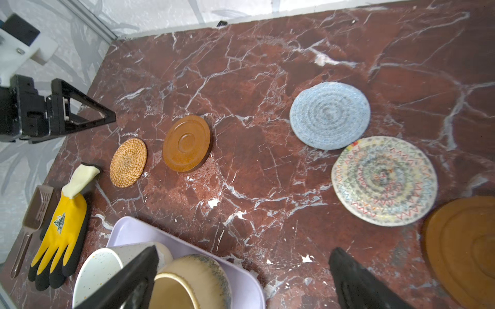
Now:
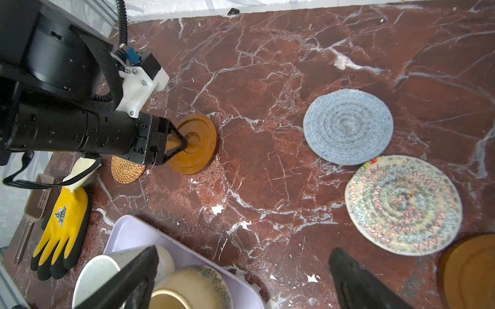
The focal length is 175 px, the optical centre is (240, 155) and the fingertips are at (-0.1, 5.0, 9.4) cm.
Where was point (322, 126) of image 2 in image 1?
[306, 117]
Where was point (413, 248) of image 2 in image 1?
[397, 218]
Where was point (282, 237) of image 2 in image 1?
[276, 222]
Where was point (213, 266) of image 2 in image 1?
[211, 256]
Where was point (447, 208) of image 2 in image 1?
[424, 179]
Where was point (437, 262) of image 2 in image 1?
[419, 229]
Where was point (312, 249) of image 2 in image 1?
[304, 231]
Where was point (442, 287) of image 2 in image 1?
[426, 253]
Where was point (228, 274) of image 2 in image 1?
[226, 262]
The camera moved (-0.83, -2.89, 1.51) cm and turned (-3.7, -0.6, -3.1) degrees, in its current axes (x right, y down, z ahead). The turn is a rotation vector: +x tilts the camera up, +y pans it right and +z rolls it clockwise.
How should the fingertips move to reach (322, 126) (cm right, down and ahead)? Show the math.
Same point in image 1: (306, 117)
Lens distortion: small
With the camera's turn undone = (306, 117) rotated by (3.7, 0.6, 3.1) degrees = (311, 109)
Disparity in y = 109 − 126 = -17 px
Pixels from centre = 109 − 155 = -46 px
Depth = (focal length × move down − pixels from centre × move ahead) ÷ disparity = (175 × (-2.89) − (-46) × 1.51) ÷ (-17) = (-505.75 − (-69.46)) ÷ (-17) = -436.29 ÷ (-17) = 25.7 cm
Right of the camera ≈ 11.9 cm
Down from the camera ≈ -4.0 cm
Offset = (right, down, depth) − fingertips = (11.9, -4.0, 25.7) − (-0.1, 5.0, 9.4) = (12.0, -9.0, 16.3) cm
Between the fingers? no
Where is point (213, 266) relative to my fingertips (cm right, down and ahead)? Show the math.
Same point in image 1: (211, 256)
Lens distortion: small
With the camera's turn undone = (211, 256) rotated by (3.7, 0.6, 3.1) degrees = (209, 240)
Disparity in y = 240 − 266 = -26 px
Pixels from centre = 240 − 155 = 85 px
Depth = (focal length × move down − pixels from centre × move ahead) ÷ disparity = (175 × (-2.89) − 85 × 1.51) ÷ (-26) = (-505.75 − 128.35) ÷ (-26) = -634.1 ÷ (-26) = 24.4 cm
Right of the camera ≈ -3.9 cm
Down from the camera ≈ 14.5 cm
Offset = (right, down, depth) − fingertips = (-3.9, 14.5, 24.4) − (-0.1, 5.0, 9.4) = (-3.8, 9.5, 15.0) cm
Between the fingers? no
